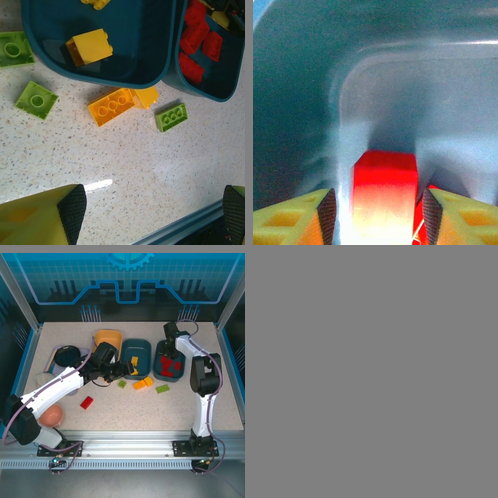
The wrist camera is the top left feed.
Measure the gap from the fingertips to the orange brick located at (x=111, y=105). Answer in cm. Format: JSON Answer: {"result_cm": 19.0}
